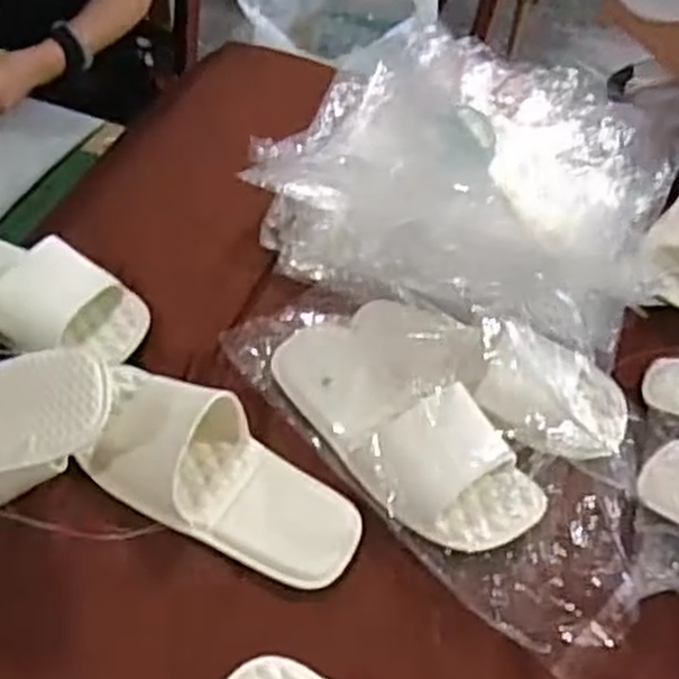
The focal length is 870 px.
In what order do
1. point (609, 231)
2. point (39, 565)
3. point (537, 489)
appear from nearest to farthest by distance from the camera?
point (39, 565)
point (537, 489)
point (609, 231)

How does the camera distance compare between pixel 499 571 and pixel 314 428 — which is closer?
pixel 499 571

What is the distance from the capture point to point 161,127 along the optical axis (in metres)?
0.953

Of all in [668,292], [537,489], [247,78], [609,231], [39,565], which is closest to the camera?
[39,565]

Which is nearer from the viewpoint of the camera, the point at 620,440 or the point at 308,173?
the point at 620,440

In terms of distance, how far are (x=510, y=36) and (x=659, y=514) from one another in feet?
6.352

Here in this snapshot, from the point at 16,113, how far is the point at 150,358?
1.645ft

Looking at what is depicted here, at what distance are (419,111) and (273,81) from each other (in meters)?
0.200

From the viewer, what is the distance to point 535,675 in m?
0.554

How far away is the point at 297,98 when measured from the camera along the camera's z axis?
99.3cm

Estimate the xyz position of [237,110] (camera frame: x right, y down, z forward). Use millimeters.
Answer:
(-114, -256, 977)

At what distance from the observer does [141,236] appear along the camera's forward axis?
2.673ft

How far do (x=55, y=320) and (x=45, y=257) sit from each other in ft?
0.175

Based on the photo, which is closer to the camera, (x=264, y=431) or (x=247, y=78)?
(x=264, y=431)

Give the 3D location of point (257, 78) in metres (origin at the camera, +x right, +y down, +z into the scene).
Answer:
(-0.095, -0.304, 1.016)

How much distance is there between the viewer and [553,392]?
2.091 feet

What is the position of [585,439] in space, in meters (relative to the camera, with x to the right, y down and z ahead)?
(0.168, 0.068, 0.599)

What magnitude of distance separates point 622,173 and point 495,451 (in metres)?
0.392

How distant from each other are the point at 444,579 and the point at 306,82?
2.096ft

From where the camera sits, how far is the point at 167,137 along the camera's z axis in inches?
36.91

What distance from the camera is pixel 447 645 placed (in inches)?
22.41

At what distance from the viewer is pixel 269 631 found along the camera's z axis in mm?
572

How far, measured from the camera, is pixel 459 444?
1.967 feet
